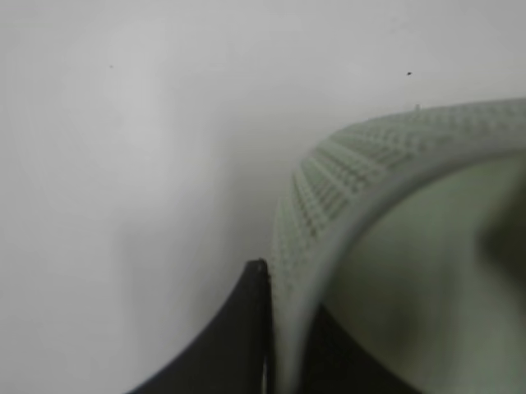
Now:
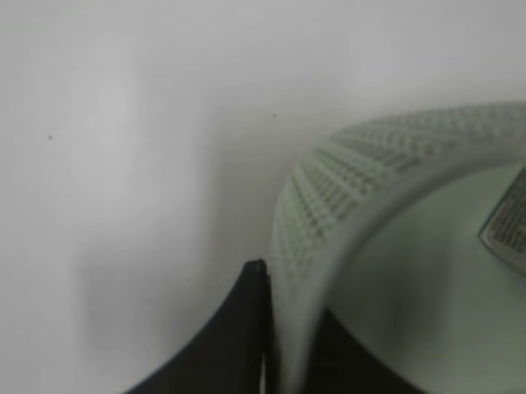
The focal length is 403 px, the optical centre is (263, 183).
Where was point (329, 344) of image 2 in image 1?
on the gripper
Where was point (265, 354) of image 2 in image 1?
on the gripper
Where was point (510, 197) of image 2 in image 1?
out of view
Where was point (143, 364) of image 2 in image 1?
out of view
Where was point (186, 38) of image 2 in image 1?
out of view
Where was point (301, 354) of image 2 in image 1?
on the gripper
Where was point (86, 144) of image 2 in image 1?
out of view
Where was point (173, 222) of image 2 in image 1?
out of view
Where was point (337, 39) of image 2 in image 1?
out of view
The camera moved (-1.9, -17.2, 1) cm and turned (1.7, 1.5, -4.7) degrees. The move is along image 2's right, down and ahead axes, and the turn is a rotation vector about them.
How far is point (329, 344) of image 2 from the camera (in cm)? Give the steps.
Same point in image 1: it moves with the camera, so can't triangulate
Depth by eye ≈ 7.6 cm
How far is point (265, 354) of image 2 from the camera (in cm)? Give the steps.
Same point in image 1: it moves with the camera, so can't triangulate
Depth by eye ≈ 10.0 cm
